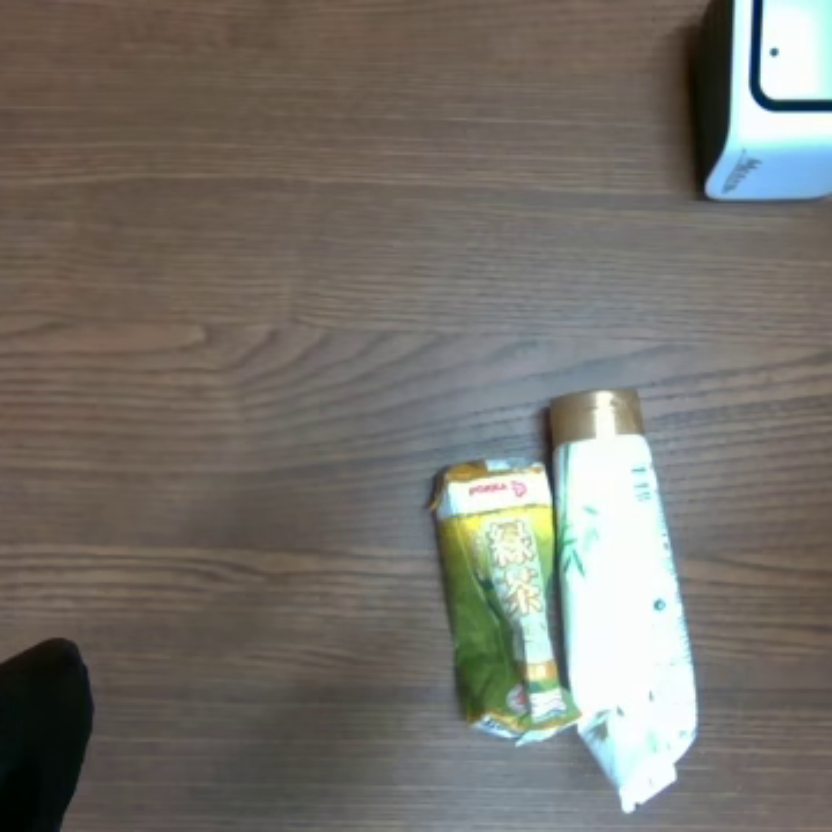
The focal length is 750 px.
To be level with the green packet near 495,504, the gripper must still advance 9.6 inches.
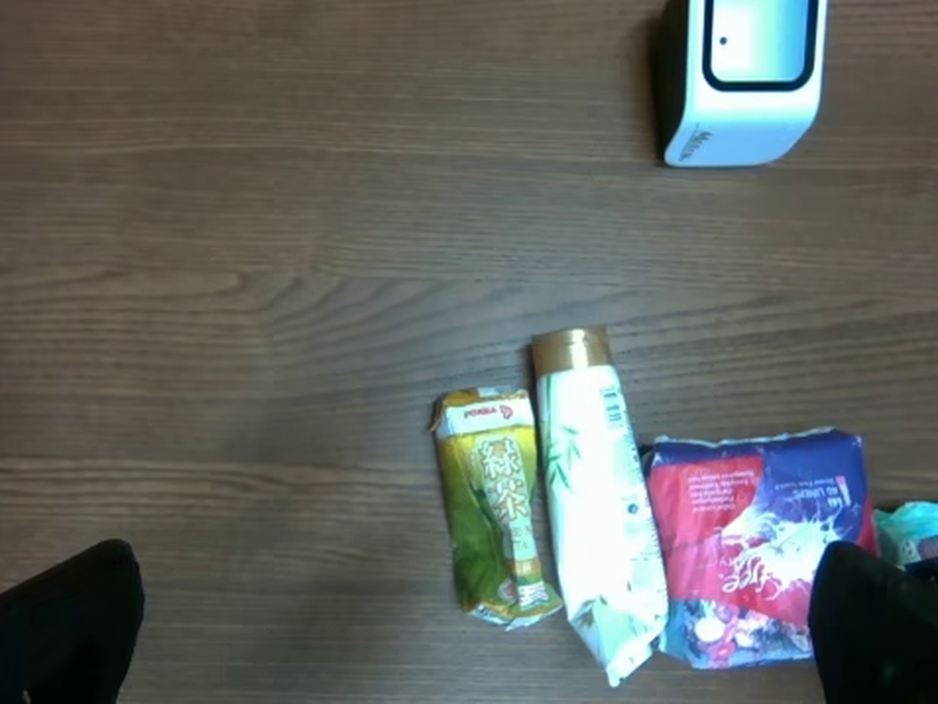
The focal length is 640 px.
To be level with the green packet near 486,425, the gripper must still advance 9.6 inches.
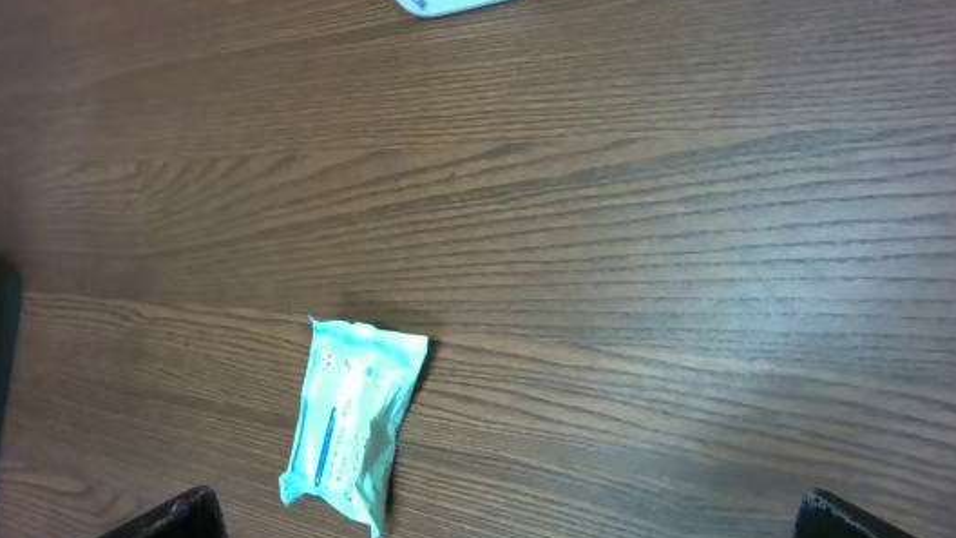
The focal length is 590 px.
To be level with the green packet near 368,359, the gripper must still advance 9.8 inches.
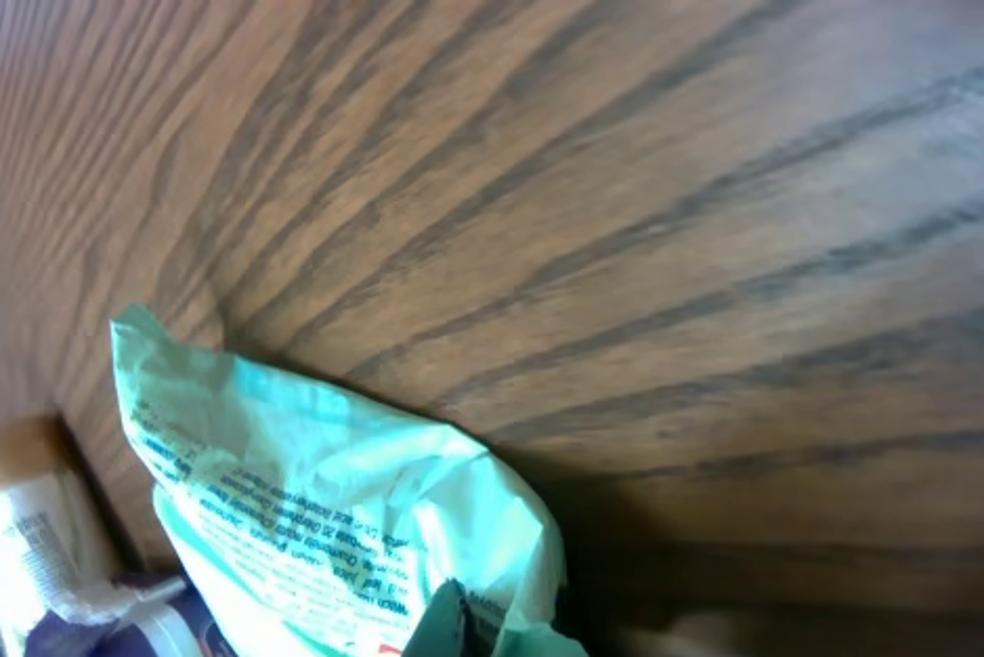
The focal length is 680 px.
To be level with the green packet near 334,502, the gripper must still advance 0.7 inches.
